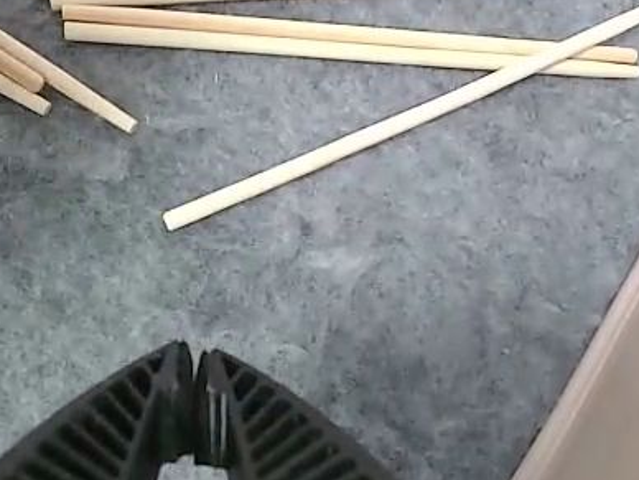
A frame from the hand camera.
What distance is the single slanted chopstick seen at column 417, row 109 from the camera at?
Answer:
24.4cm
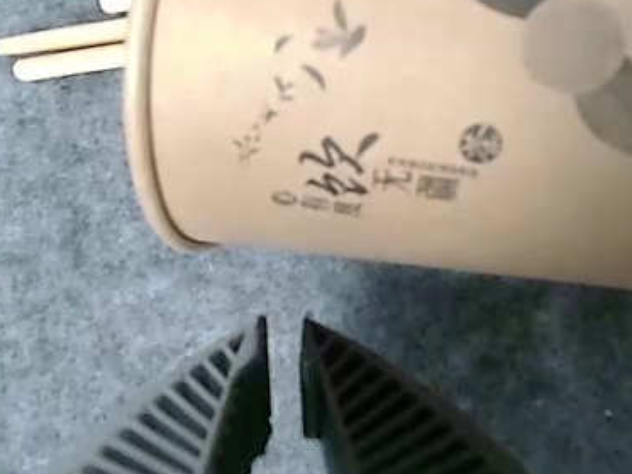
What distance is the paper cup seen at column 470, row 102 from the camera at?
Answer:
9.0cm
